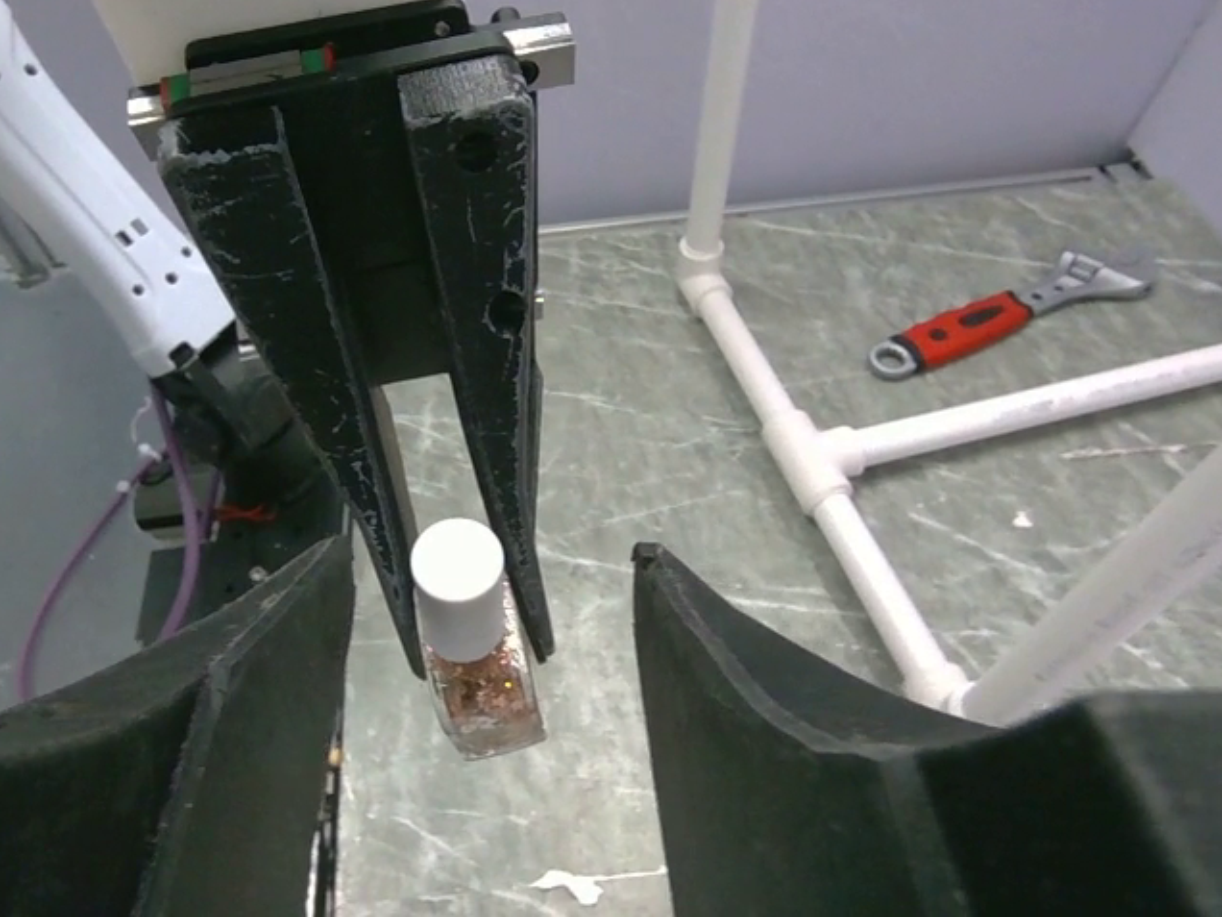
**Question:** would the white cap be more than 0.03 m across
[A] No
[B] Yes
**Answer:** A

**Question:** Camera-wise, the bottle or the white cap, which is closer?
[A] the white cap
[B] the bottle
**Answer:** A

